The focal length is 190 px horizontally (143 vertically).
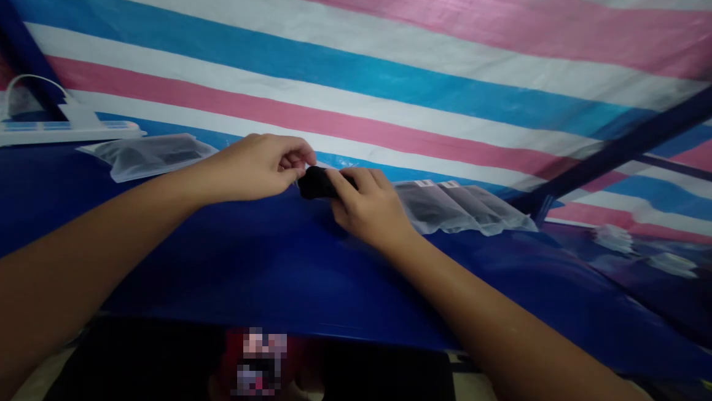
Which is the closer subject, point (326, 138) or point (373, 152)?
point (326, 138)

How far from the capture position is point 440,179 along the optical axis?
575mm

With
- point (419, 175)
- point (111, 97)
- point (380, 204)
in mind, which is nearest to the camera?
point (380, 204)

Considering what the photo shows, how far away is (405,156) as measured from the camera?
51.4 cm

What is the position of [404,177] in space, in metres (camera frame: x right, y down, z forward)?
(0.126, -0.084, 0.563)

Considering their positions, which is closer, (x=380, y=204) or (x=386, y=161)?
(x=380, y=204)

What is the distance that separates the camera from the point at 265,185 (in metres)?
0.162

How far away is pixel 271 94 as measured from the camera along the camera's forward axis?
348 millimetres

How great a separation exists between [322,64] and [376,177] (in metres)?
0.313

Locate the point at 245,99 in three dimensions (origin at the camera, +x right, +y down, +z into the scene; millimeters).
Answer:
(-240, -293, 361)

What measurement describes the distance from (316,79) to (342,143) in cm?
17.8

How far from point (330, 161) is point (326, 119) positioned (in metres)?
0.135

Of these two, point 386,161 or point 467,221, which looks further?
point 386,161

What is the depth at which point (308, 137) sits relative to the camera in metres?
0.433

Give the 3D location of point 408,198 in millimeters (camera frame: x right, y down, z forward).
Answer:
(102, -7, 427)

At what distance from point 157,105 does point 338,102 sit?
0.374m

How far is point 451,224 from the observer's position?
0.386 meters

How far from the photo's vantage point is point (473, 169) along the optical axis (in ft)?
1.823

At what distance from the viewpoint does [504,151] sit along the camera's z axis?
0.518m

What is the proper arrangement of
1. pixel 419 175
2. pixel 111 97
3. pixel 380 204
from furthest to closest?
pixel 419 175 → pixel 111 97 → pixel 380 204

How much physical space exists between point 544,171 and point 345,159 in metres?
0.468

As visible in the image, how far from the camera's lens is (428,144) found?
0.492 meters

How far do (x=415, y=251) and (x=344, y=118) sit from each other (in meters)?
0.373
